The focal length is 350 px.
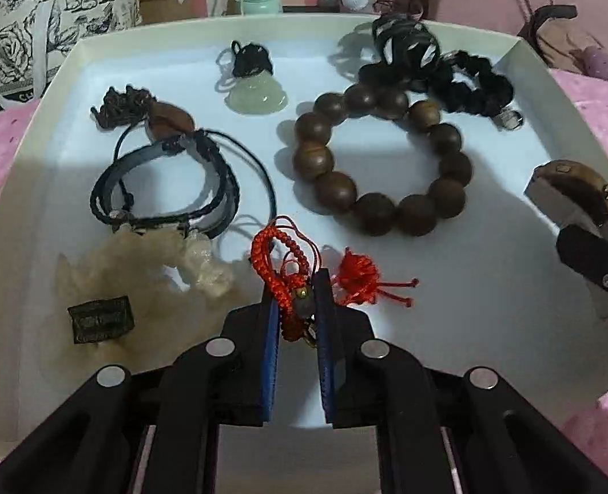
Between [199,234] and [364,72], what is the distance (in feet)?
0.48

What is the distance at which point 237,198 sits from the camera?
0.513 ft

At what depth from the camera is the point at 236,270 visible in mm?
146

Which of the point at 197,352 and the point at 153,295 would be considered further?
the point at 153,295

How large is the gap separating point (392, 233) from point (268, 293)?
0.251 feet

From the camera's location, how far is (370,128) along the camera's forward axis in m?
0.19

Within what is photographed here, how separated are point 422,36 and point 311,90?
7.6 centimetres

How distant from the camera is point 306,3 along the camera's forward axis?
0.72 meters

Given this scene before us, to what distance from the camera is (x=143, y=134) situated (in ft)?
0.57

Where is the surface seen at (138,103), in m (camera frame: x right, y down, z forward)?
(-0.093, -0.077, 0.171)

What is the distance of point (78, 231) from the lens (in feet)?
0.48

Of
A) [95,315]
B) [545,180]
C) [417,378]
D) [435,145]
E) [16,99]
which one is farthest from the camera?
[16,99]

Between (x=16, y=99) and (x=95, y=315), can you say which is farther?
(x=16, y=99)

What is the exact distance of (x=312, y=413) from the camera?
0.12 meters

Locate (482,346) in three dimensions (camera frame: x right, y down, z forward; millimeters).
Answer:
(77, 46, 137)

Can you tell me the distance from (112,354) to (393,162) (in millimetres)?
156

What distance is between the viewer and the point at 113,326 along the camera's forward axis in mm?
109

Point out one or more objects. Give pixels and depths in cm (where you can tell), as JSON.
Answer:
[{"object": "white tray", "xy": [577, 127], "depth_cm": 17.0}, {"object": "brown bead bracelet", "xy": [382, 162]}, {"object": "black cord bracelet", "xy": [177, 185]}, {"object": "patterned bag", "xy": [62, 19], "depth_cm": 29.3}, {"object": "jade pendant", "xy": [257, 93], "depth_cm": 18.3}, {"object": "red cord bracelet", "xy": [282, 253]}]
